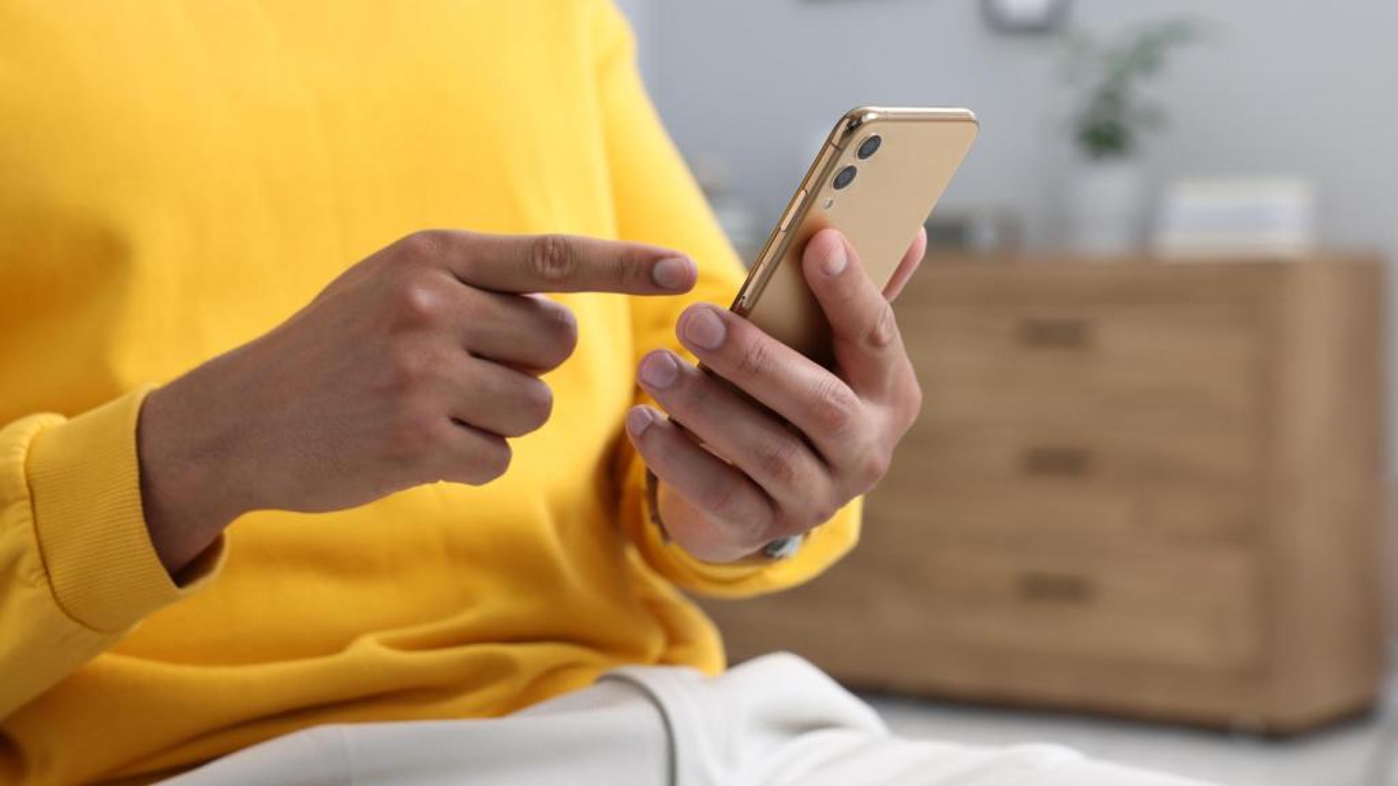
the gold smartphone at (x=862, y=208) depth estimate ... 979 mm.
